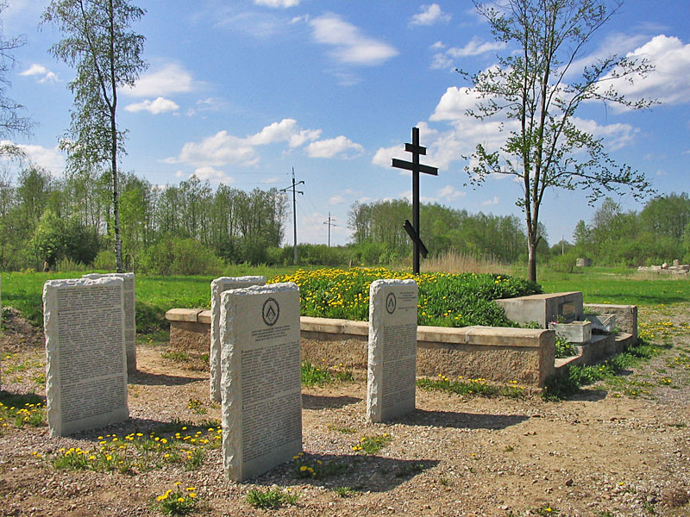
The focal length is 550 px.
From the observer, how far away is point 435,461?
4.48 metres

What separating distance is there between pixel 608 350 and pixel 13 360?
392 inches

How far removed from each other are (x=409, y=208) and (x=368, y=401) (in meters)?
34.3

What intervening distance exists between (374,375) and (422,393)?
4.56ft

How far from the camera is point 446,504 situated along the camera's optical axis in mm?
3670

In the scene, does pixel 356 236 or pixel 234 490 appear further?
pixel 356 236

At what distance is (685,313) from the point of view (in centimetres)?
1413

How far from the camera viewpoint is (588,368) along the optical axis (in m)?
7.66

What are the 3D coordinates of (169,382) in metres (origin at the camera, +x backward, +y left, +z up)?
(-7.87, 2.52, -1.78)

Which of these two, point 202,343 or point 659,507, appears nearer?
point 659,507

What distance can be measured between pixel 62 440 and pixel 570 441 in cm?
472

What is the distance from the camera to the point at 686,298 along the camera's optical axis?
17109 mm

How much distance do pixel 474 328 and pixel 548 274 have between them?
22.5 meters

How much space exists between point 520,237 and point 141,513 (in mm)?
44488

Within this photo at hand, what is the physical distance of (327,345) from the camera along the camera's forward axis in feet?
26.1

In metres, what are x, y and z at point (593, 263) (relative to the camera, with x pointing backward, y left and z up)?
(-43.12, -19.60, -0.37)

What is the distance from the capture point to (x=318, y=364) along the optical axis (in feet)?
26.2

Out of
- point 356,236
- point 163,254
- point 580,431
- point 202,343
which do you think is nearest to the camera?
point 580,431

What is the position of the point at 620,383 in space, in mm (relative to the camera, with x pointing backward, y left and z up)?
(-7234, -3642, -1658)

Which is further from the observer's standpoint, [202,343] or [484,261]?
[484,261]

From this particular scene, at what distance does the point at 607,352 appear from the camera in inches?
353

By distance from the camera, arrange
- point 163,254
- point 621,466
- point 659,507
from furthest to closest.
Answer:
point 163,254
point 621,466
point 659,507

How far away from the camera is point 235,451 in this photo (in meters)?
4.11
